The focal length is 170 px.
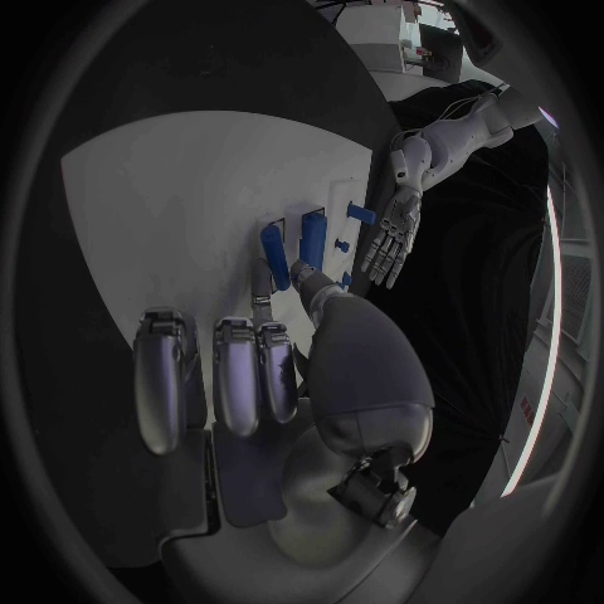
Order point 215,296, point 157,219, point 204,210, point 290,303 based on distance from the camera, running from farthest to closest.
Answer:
point 290,303 → point 215,296 → point 204,210 → point 157,219

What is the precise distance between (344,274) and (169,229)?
0.299 meters

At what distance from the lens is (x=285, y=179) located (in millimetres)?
133

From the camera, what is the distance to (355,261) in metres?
0.400

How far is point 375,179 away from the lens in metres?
0.336

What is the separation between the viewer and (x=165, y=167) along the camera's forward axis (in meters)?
0.062

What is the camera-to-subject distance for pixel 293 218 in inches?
5.53

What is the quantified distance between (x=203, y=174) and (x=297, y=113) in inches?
3.84

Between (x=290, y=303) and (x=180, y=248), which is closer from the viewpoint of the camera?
(x=180, y=248)

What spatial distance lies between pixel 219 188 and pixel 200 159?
0.065 feet

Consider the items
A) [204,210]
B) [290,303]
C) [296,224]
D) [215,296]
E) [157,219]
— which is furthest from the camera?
[290,303]

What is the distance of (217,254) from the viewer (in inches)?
4.30

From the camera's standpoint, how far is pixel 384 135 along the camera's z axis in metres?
0.300

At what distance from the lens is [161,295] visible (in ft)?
0.276

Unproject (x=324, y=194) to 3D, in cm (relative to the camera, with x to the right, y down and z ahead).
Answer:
(3.2, -10.3, 18.7)

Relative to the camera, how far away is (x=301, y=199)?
159 millimetres

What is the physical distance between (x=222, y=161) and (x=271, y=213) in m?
0.056

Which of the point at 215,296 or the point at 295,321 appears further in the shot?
the point at 295,321

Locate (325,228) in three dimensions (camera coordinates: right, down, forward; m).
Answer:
(0.027, -0.056, 0.157)

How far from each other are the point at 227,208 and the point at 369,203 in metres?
0.351

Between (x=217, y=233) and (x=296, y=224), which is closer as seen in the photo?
(x=217, y=233)

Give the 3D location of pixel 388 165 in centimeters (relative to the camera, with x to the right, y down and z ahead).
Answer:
(26.6, -32.0, 39.5)
